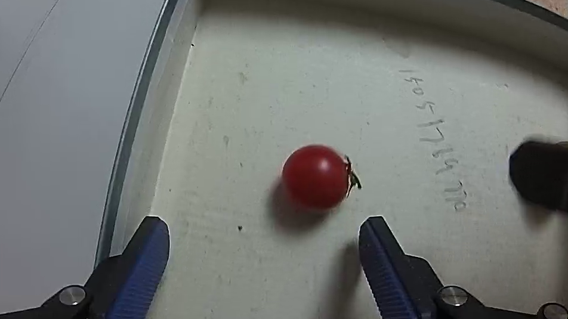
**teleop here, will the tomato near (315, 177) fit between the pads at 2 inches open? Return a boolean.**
True

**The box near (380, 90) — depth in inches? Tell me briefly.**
Seen from the camera, the box near (380, 90) lies at a depth of 5.7 inches.

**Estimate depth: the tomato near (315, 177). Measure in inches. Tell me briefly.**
Seen from the camera, the tomato near (315, 177) lies at a depth of 4.7 inches.

